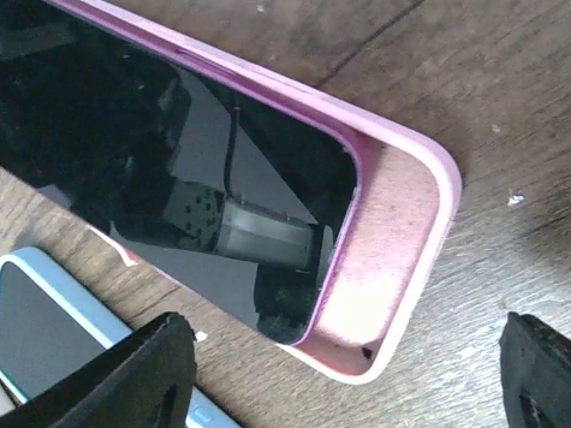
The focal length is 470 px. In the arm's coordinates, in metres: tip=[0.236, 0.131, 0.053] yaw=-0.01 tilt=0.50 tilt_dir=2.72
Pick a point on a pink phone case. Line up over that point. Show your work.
Pink phone case: at (403, 210)
Spot straight below the gripper: (405, 274)
Offset right in the picture ≈ -0.002 m
Offset up in the picture ≈ 0.017 m
Picture right, in the arm's axes = (cos(yaw), sin(yaw)) = (cos(-0.01), sin(-0.01)) = (1.000, -0.010)
Picture up, in the arm's axes = (-sin(yaw), cos(yaw)) = (0.010, 1.000)
Move = offset right · picture right + offset up · picture up = -0.002 · (1.000, -0.010) + 0.017 · (0.010, 1.000) = (-0.002, 0.017) m
New position = tip + move = (0.236, 0.131) + (-0.002, 0.017) = (0.234, 0.148) m
Distance to move = √((-0.002)² + 0.017²) = 0.017 m
Lined up to begin with (within 0.02 m)? 0.017 < 0.02, so yes
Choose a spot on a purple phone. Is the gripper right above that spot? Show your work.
Purple phone: at (224, 180)
Spot straight below the gripper: (405, 274)
Offset right in the picture ≈ -0.048 m
Offset up in the picture ≈ 0.024 m
Picture right, in the arm's axes = (cos(yaw), sin(yaw)) = (cos(-0.01), sin(-0.01)) = (1.000, -0.010)
Picture up, in the arm's axes = (-sin(yaw), cos(yaw)) = (0.010, 1.000)
Move = offset right · picture right + offset up · picture up = -0.048 · (1.000, -0.010) + 0.024 · (0.010, 1.000) = (-0.048, 0.024) m
New position = tip + move = (0.236, 0.131) + (-0.048, 0.024) = (0.188, 0.155) m
Distance to move = √((-0.048)² + 0.024²) = 0.054 m
Lined up (within 0.02 m)? 0.054 ≥ 0.02, so no
